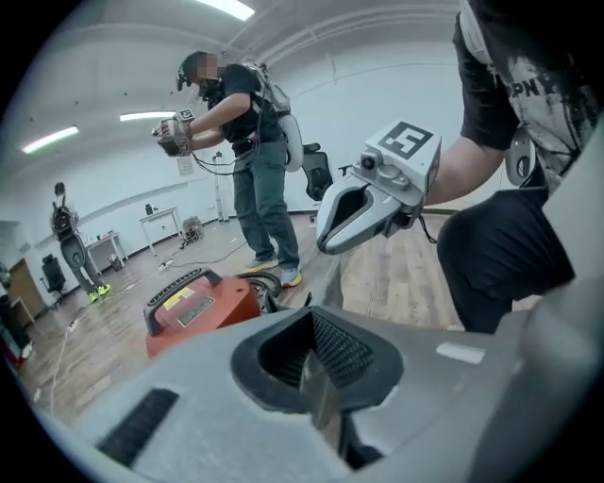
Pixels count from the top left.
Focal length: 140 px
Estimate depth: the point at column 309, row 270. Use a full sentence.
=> The distance between the lens and the point at column 309, row 270 is 1.07 meters.
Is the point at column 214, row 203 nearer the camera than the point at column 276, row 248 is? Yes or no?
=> no
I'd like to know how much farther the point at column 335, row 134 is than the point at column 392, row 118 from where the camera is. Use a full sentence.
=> Relative to the point at column 392, row 118, the point at column 335, row 134 is further back by 0.52 meters.
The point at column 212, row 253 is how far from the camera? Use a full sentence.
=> By my estimate, the point at column 212, row 253 is 1.78 meters from the camera.
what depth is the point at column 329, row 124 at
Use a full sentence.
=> The scene depth at the point at column 329, row 124 is 1.91 meters.
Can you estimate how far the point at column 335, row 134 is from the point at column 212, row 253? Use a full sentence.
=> As the crow flies, the point at column 212, row 253 to the point at column 335, row 134 is 2.56 meters.
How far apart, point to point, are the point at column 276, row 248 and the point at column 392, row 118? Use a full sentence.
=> In the real scene, the point at column 276, row 248 and the point at column 392, row 118 are separated by 2.34 meters, point to point.
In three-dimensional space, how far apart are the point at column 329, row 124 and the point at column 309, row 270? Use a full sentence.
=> The distance from the point at column 329, row 124 to the point at column 309, row 270 is 2.28 meters.
